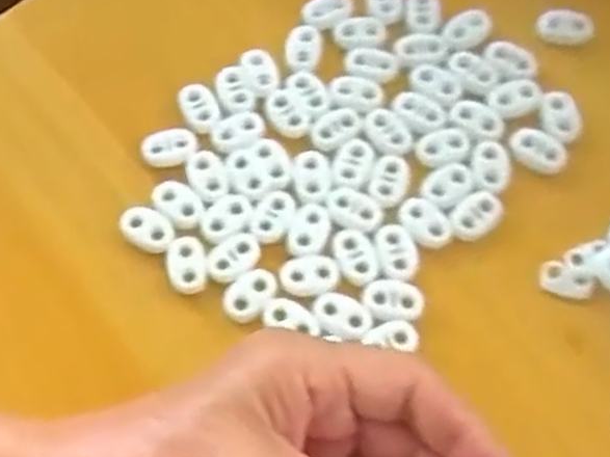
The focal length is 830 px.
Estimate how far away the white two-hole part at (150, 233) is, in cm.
32.9
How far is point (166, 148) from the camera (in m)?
0.339
